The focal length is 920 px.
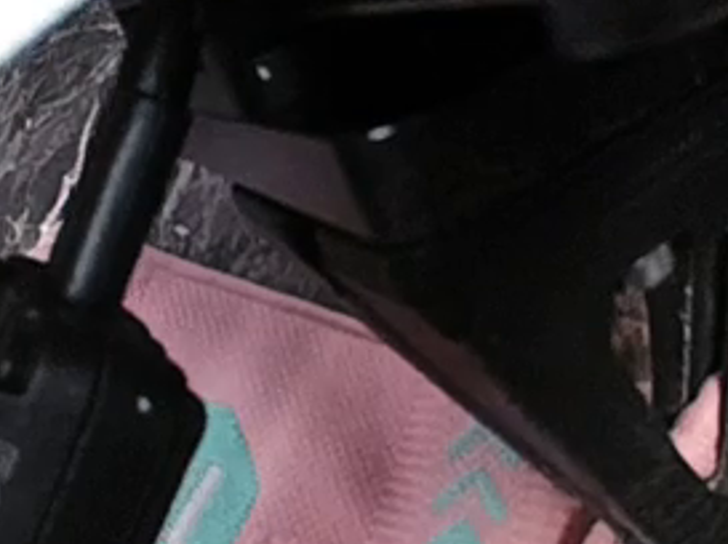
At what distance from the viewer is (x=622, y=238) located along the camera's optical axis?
2.75 inches

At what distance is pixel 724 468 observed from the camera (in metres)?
0.11

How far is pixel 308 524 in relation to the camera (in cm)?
14.6

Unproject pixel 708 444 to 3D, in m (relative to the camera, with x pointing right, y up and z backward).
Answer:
(0.044, -0.022, -0.111)

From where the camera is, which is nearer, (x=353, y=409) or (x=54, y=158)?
(x=353, y=409)

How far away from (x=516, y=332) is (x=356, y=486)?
83 mm

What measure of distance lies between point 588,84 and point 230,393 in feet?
0.37

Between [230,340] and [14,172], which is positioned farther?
[14,172]

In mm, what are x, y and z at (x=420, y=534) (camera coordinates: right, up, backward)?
(8, -40, -136)

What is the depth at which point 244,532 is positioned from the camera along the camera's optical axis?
0.494 ft

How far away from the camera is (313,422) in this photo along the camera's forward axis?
154mm

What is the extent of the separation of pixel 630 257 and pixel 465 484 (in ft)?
0.24

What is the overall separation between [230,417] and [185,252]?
0.148ft

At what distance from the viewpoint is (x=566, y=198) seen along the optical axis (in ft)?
0.21

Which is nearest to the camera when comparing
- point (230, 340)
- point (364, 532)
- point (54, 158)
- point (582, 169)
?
point (582, 169)

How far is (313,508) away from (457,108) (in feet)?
0.33

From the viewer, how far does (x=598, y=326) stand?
0.07 meters

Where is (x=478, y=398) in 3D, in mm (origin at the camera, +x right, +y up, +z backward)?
(10, -12, -82)

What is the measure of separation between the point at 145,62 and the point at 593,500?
0.07m

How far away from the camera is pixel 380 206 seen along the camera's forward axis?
61mm

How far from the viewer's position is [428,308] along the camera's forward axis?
6.6 cm

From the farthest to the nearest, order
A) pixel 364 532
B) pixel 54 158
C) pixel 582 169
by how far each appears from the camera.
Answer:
pixel 54 158, pixel 364 532, pixel 582 169

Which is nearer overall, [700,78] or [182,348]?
[700,78]
